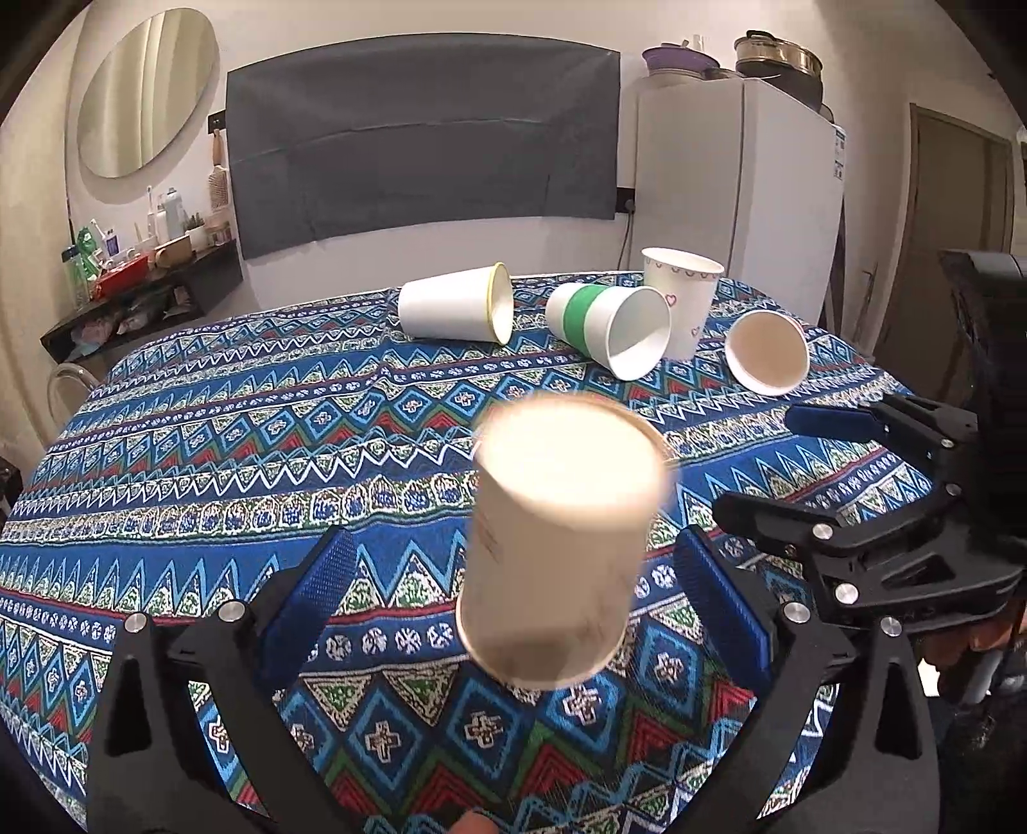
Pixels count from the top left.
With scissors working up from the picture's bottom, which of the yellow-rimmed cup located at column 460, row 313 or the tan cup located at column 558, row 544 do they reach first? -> the tan cup
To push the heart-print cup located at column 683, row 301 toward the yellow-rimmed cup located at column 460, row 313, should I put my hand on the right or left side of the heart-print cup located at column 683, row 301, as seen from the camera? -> right
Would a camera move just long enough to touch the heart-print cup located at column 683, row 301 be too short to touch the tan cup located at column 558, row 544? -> no
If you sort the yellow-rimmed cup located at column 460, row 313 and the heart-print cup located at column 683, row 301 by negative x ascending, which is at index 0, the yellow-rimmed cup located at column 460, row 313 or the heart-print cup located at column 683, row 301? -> the heart-print cup
